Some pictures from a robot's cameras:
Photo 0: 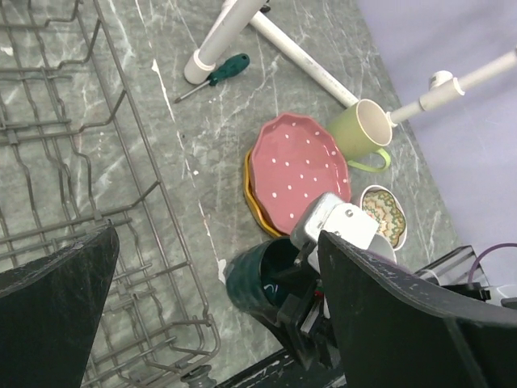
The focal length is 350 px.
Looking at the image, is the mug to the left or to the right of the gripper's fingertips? Right.
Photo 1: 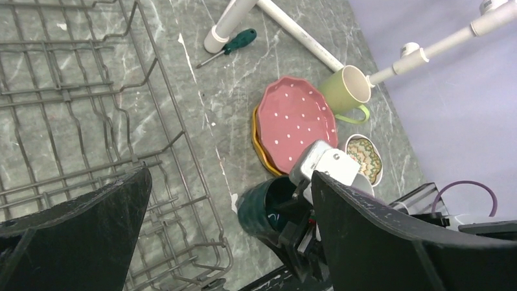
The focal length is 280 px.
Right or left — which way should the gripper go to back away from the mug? Left.
